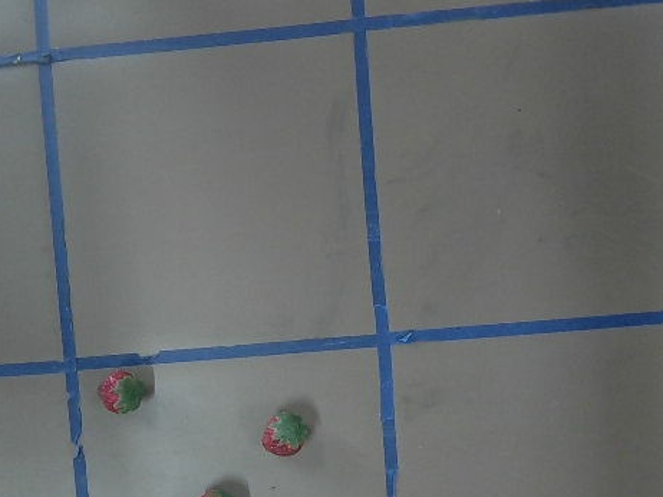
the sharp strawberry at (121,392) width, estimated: 0.032 meters
